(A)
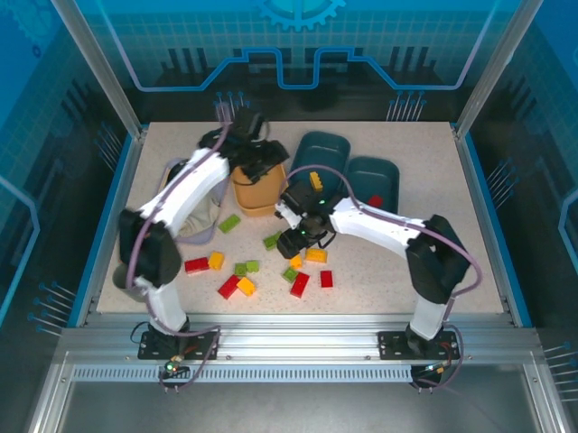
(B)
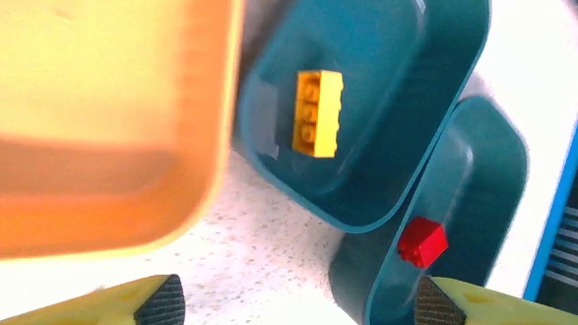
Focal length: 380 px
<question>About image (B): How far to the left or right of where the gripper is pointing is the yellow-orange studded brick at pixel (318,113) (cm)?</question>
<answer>right 1.3 centimeters</answer>
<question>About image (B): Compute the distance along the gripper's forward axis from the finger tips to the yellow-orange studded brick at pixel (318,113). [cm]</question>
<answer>20.3 centimeters</answer>
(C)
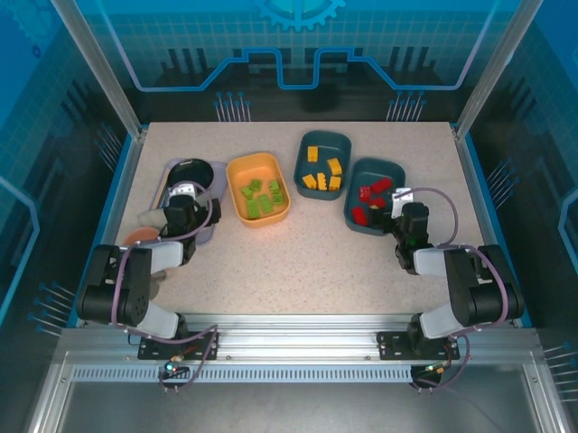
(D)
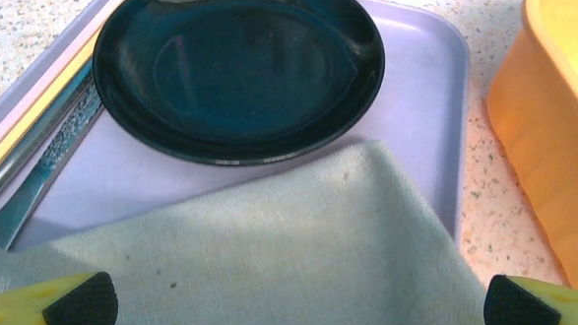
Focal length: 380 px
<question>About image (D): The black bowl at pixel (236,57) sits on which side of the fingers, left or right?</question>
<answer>left</answer>
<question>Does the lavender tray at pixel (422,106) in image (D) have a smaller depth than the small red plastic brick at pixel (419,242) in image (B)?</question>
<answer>yes</answer>
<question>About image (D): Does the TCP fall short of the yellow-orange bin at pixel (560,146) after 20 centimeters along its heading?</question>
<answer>no</answer>
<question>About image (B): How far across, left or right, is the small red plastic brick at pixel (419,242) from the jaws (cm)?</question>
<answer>right 12.1 centimeters</answer>
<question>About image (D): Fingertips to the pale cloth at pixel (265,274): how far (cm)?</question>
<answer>5.0 centimeters</answer>
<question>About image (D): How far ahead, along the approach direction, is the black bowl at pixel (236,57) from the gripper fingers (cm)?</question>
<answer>14.1 centimeters</answer>
